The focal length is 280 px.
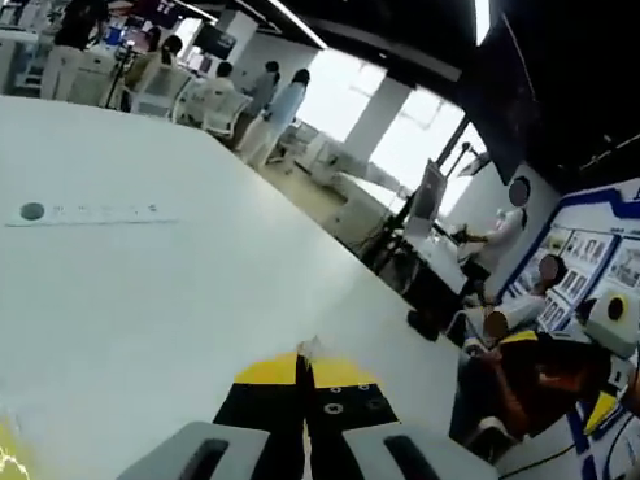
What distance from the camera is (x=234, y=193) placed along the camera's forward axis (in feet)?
2.126

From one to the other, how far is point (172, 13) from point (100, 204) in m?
3.198

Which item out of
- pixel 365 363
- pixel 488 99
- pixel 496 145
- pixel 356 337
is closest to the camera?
pixel 365 363

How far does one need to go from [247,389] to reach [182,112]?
3.313 m

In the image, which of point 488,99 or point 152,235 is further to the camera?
point 488,99

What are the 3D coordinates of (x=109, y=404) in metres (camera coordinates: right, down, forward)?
(-0.169, 0.140, 0.146)

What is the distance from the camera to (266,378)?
0.273 ft

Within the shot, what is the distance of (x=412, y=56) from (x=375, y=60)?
54.68 inches

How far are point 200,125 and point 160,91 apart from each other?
713mm

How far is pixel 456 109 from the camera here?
408.8 centimetres

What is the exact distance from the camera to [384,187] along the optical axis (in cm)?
466.3

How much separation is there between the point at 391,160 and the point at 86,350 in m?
5.006

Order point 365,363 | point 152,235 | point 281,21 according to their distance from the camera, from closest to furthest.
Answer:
point 152,235
point 365,363
point 281,21

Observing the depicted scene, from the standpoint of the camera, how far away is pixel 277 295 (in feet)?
1.382

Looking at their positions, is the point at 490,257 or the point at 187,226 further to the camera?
the point at 490,257

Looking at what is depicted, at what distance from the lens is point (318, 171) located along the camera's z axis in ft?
16.462

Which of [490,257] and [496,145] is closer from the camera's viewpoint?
[496,145]

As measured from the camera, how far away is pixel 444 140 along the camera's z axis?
4.269m

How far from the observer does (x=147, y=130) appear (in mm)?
666

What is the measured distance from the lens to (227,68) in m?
2.479

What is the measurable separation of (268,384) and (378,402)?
3.5 cm

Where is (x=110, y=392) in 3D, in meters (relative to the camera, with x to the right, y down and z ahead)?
(-0.172, 0.133, 0.155)

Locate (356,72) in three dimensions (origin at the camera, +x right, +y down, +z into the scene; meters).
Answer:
(0.781, -3.340, 4.740)
